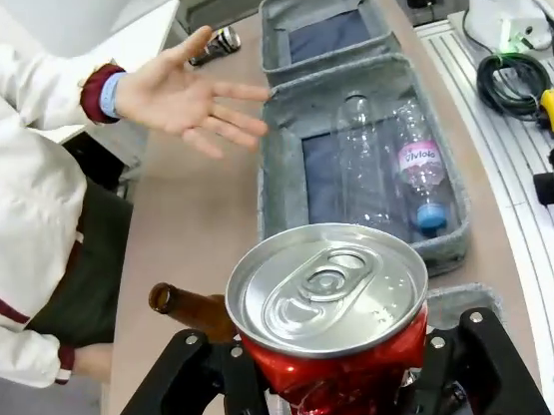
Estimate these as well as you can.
Question: Any idea how far pixel (x=227, y=30) is from pixel (x=5, y=30) in cm?
Answer: ~132.3 cm

Question: Estimate the camera's range to pixel (x=377, y=14). (Unit: cm)
Answer: ~53.8 cm

Question: Which is closer: pixel (x=549, y=307), the red can at pixel (x=328, y=309)?
Answer: The red can at pixel (x=328, y=309)

Question: what is distance of pixel (x=3, y=321) to the camera
(Unit: cm)
Answer: ~46.1 cm

Question: Guess how far pixel (x=227, y=30) is from the lens. (Unit: cm)
Answer: ~74.6 cm

Question: Which one's nearer, pixel (x=311, y=409) or pixel (x=92, y=17)?
Answer: Pixel (x=311, y=409)

Question: Work out how far pixel (x=5, y=30) is from the camera's viewpoint. (Unit: cm)
Answer: ~120.8 cm

